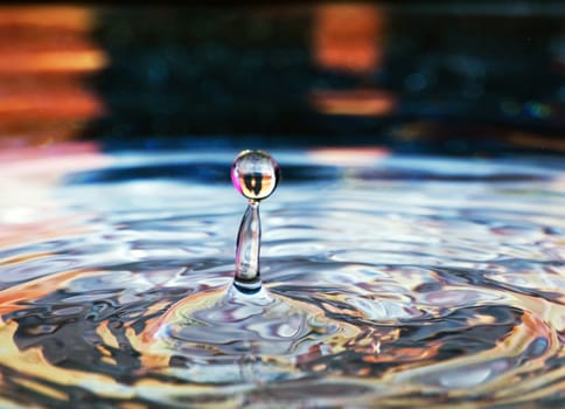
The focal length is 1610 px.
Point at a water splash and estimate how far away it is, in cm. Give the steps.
Pixel: (249, 235)
Endpoints: (245, 291), (257, 151)
Apparent size = √((257 - 245)² + (291 - 151)²) = 141 px
Physical size ≈ 1.4 cm
Distance from the camera = focal length × physical size / apparent size = 1610 × 1.4 / 141 = 16.0 cm
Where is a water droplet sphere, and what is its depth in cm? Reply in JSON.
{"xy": [255, 174], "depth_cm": 15.9}
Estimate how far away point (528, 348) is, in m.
0.148
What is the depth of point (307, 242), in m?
0.190
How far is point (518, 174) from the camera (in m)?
0.230
